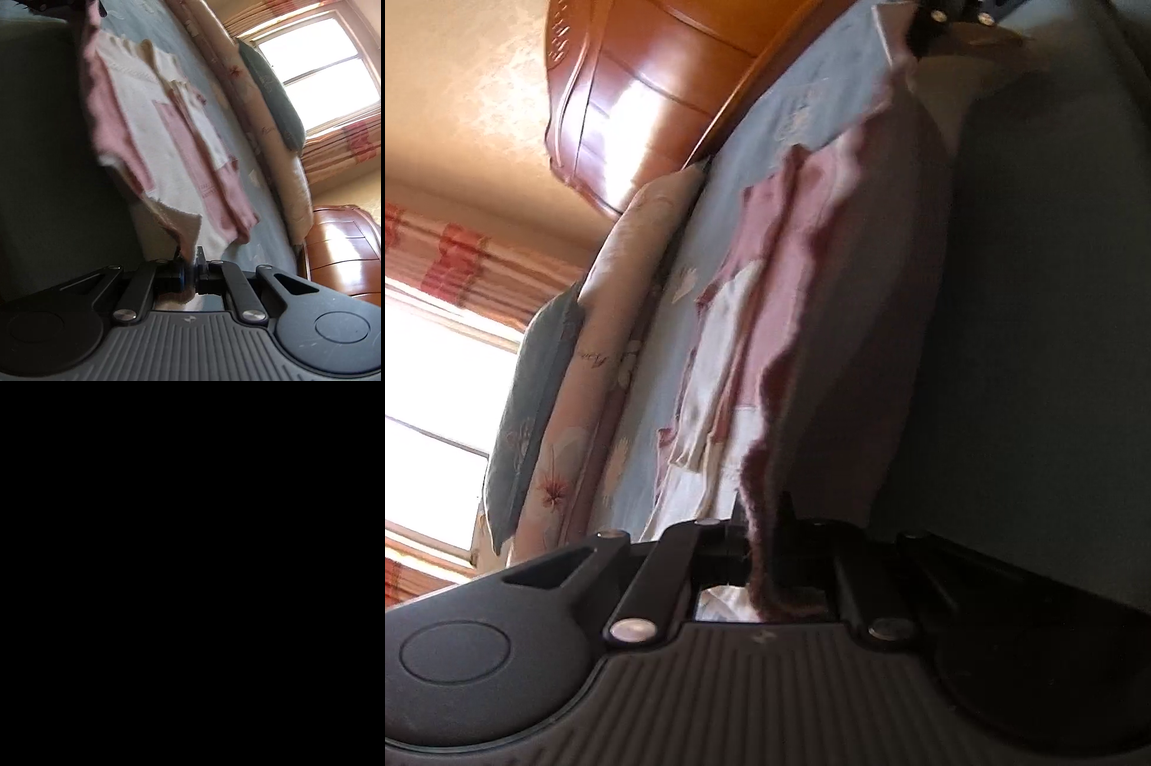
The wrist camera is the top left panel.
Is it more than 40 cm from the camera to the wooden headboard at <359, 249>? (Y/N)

Y.

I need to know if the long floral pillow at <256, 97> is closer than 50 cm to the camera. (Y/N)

N.

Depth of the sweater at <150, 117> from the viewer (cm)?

30.1 cm.

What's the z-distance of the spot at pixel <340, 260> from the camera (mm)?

845 mm.

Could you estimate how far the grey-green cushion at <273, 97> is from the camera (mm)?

971 mm.

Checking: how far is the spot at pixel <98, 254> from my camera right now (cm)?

15.9 cm.

